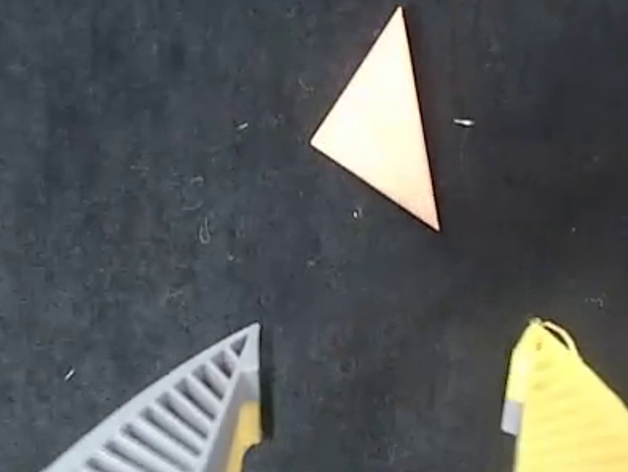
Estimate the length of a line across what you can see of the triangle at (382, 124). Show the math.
Physical size ≈ 2.5 cm
Edges: (313, 137), (421, 118)
Size in the image = √((421 − 313)² + (137 − 118)²) = 110 px
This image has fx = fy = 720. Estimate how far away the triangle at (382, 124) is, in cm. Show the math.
Depth = focal length × physical size / size in the image = 720 × 2.5 / 110 = 16.4 cm
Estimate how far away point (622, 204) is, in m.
0.164
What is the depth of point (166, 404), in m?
0.107
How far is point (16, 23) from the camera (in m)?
0.166
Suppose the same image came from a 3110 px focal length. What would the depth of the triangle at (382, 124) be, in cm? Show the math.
Depth = focal length × physical size / size in the image = 3110 × 2.5 / 110 = 70.7 cm
